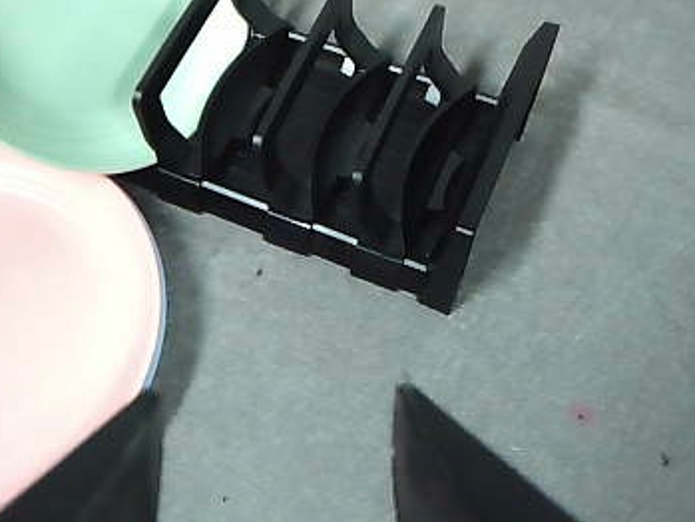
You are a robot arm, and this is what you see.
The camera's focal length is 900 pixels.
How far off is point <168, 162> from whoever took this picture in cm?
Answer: Around 42.6 cm
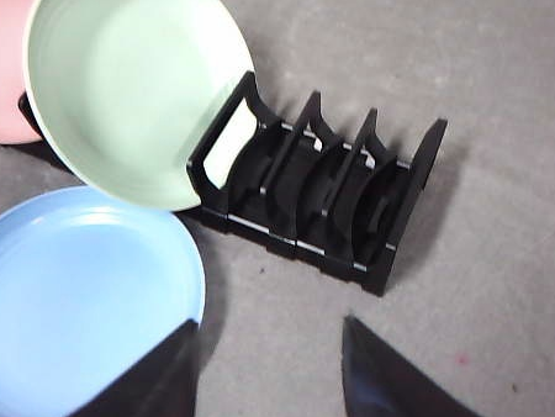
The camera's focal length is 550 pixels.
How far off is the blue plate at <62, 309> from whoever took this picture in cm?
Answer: Around 41.8 cm
